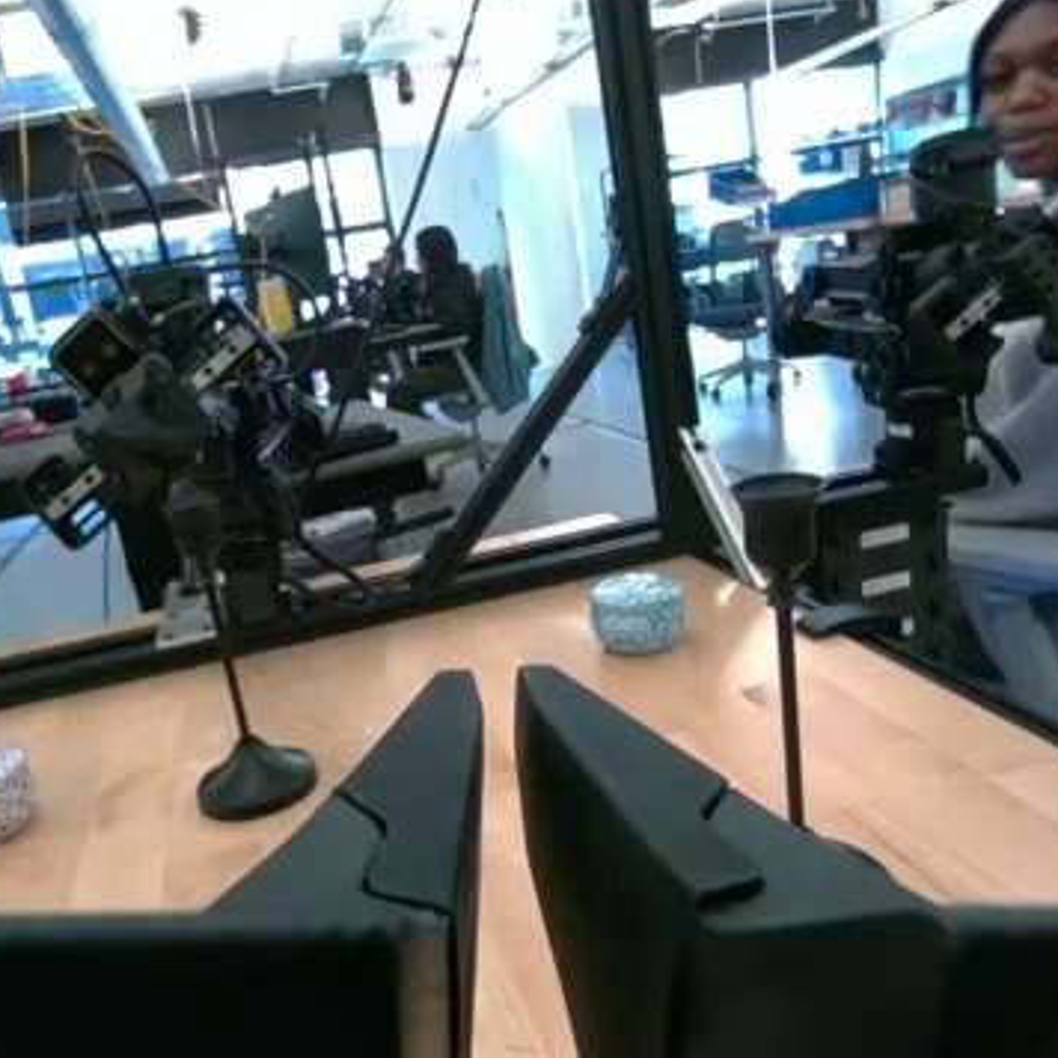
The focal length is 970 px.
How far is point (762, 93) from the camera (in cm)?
424.2
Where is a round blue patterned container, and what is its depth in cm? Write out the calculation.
Position in the image: (634, 598)
Opposite edges: (592, 615), (685, 615)
Size in the image = 685 - 592 = 93 px
Real size ≈ 5.9 cm
Depth = focal length * real size / size in the image = 970 * 5.9 / 93 = 61.5 cm
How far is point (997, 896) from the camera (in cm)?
35.5
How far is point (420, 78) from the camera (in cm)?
452.7
